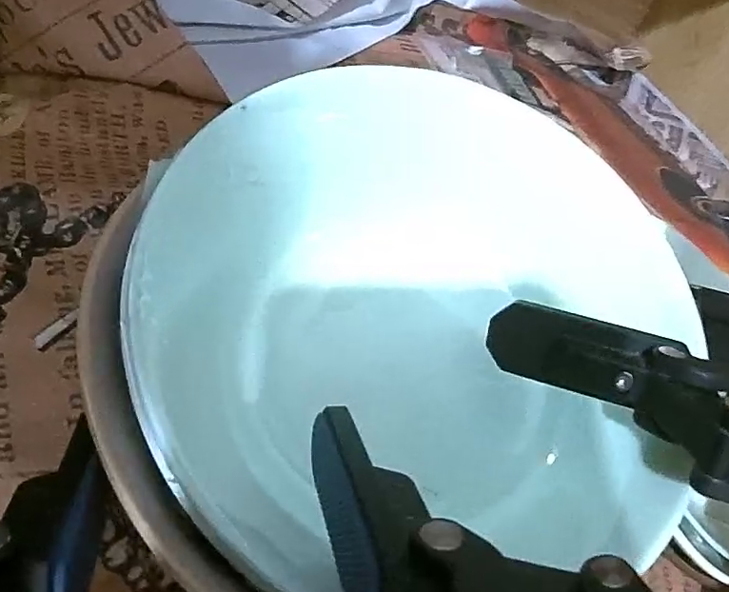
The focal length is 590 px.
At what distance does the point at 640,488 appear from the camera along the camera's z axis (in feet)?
0.465

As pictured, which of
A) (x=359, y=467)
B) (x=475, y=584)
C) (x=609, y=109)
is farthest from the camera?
(x=609, y=109)

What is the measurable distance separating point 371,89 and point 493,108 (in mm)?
36

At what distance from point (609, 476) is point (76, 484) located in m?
0.137

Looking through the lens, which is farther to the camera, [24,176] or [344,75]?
[24,176]

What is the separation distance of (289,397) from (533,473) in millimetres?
77

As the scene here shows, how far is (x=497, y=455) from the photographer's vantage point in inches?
6.60

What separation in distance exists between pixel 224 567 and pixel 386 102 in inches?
4.98

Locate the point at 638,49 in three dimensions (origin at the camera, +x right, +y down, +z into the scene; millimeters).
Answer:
(323, -262, 568)

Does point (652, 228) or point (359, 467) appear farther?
point (652, 228)

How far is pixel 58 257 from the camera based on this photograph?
6.92 inches

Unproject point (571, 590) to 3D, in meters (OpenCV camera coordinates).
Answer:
(0.034, 0.044, 0.079)

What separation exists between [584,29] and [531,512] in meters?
0.558

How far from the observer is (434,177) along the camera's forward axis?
0.571 feet

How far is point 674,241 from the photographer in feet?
0.975

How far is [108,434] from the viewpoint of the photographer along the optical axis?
0.309ft

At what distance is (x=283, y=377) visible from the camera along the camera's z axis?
6.00 inches

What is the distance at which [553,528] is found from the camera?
0.495ft

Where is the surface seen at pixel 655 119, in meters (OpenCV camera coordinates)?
(0.329, -0.182, 0.567)

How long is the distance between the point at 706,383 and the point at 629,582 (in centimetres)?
5.8

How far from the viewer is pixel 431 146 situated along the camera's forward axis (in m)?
0.170

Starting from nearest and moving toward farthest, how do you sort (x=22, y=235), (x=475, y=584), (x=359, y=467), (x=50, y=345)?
(x=475, y=584) < (x=359, y=467) < (x=50, y=345) < (x=22, y=235)
